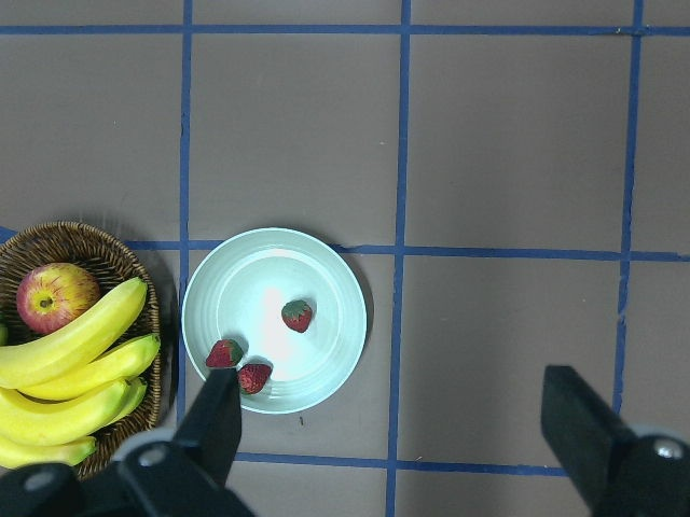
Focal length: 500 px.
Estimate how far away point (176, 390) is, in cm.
56.1
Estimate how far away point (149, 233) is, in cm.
55.5
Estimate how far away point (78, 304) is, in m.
0.503
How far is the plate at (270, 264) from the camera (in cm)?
52.4
